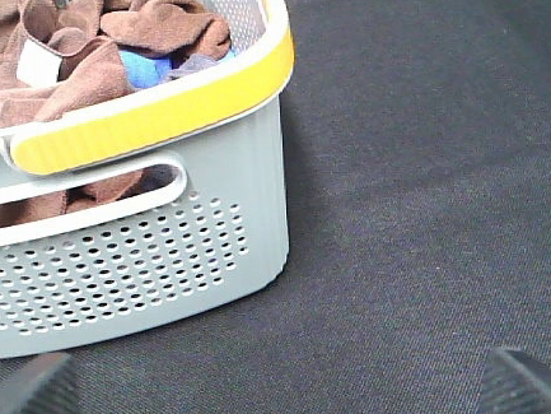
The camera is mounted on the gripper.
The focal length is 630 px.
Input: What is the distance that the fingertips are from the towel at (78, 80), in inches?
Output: 12.6 in
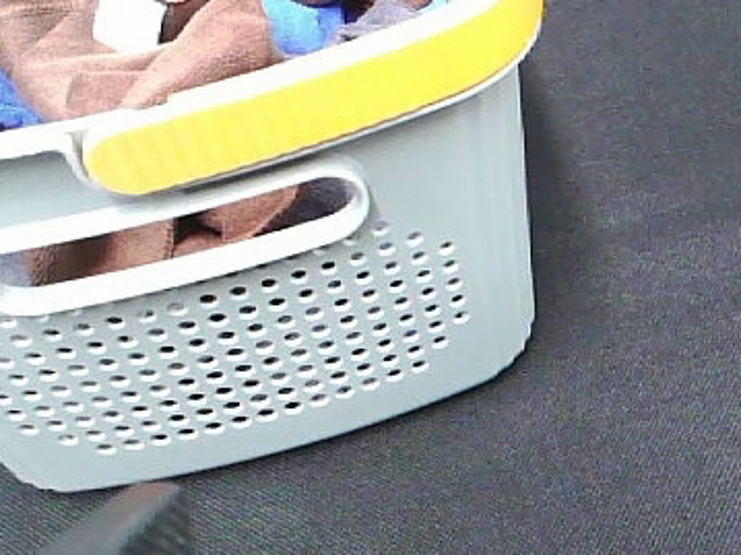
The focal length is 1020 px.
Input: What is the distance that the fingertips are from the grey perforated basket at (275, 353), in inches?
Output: 10.6 in
